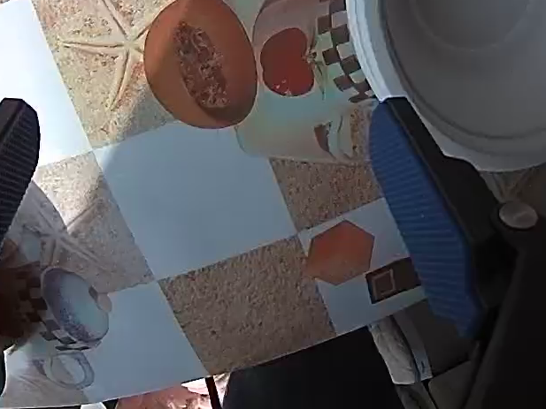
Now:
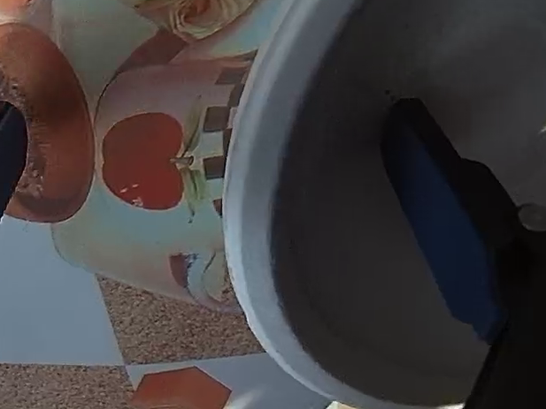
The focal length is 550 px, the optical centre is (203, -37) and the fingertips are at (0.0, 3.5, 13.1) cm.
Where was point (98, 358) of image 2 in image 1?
[277, 234]
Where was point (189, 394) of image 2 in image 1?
[346, 248]
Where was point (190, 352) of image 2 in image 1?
[340, 206]
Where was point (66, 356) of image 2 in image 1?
[252, 241]
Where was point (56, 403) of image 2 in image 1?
[248, 293]
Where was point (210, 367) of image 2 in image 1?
[356, 218]
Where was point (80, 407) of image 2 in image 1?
[268, 290]
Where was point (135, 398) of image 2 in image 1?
[308, 265]
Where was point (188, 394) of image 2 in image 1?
[345, 249]
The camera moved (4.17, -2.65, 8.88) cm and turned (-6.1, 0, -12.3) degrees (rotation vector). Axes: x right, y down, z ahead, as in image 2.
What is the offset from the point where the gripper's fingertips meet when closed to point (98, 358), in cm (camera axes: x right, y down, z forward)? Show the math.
In image 1: (277, 234)
Lens distortion: too large to triangulate
Depth ≈ 13.6 cm
Right of the camera ≈ -3.3 cm
Down from the camera ≈ 12.3 cm
From the fingertips = (right, down, depth) − fingertips = (-3.3, 12.3, 13.6) − (0.0, 3.5, 13.1) = (-3.3, 8.8, 0.5) cm
Between the fingers? no
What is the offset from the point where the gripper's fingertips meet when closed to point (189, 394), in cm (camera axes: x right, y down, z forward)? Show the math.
In image 1: (346, 248)
Lens distortion: too large to triangulate
Depth ≈ 13.8 cm
Right of the camera ≈ -0.4 cm
Down from the camera ≈ 14.1 cm
From the fingertips = (right, down, depth) − fingertips = (-0.4, 14.1, 13.8) − (0.0, 3.5, 13.1) = (-0.4, 10.6, 0.7) cm
Between the fingers? no
